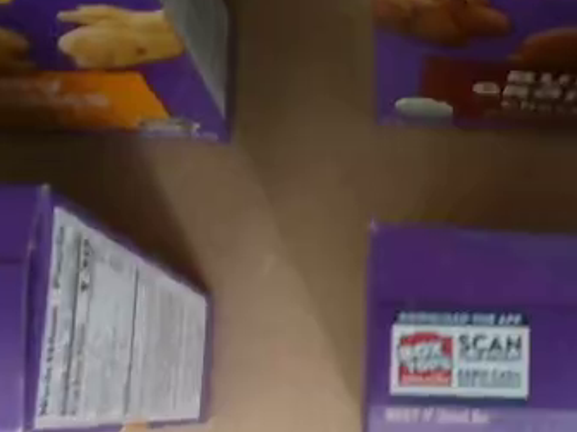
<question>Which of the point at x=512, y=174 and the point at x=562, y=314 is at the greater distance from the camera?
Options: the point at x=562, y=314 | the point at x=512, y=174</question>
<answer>the point at x=512, y=174</answer>
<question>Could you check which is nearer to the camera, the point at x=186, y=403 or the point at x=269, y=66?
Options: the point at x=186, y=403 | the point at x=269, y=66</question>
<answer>the point at x=186, y=403</answer>
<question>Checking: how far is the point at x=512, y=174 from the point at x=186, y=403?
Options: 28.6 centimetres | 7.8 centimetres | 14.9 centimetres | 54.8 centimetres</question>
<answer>14.9 centimetres</answer>
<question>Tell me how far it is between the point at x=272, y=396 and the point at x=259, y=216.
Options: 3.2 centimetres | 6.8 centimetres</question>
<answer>6.8 centimetres</answer>
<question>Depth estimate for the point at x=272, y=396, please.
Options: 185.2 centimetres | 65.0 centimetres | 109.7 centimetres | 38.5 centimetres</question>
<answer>38.5 centimetres</answer>
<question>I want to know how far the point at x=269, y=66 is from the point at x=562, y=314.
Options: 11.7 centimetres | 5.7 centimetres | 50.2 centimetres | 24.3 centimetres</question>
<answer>24.3 centimetres</answer>
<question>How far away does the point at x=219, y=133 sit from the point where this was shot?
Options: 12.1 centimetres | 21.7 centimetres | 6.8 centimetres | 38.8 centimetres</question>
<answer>38.8 centimetres</answer>
